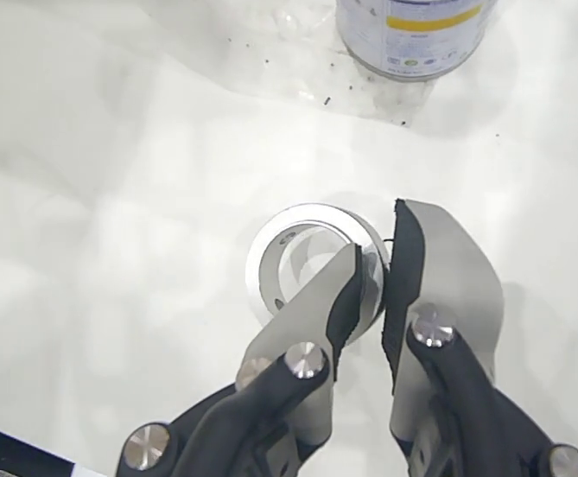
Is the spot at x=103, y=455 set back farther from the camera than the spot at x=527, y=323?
yes
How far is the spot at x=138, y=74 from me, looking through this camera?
about 20.3 centimetres
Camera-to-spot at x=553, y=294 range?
about 15.5 centimetres
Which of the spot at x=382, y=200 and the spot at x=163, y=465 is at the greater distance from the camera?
the spot at x=382, y=200
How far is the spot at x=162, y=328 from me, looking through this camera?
about 19.4 centimetres
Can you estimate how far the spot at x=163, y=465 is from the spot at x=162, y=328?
about 12.6 centimetres
